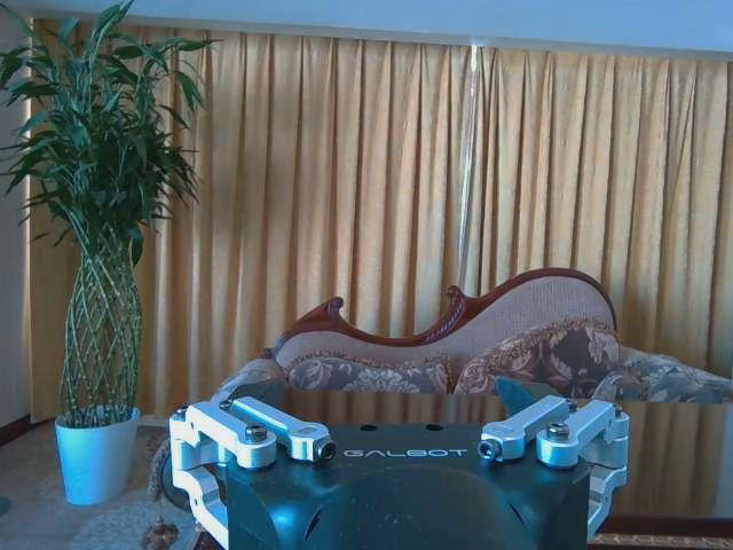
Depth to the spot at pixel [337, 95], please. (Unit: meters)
about 2.63 metres
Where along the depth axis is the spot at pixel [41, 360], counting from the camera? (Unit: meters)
about 2.62 metres
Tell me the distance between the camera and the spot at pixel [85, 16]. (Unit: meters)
about 2.39 metres
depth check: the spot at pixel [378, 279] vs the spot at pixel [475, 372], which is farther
the spot at pixel [378, 279]
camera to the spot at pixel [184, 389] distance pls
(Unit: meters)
about 2.69 metres
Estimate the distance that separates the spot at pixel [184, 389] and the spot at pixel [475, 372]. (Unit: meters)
about 1.76 metres
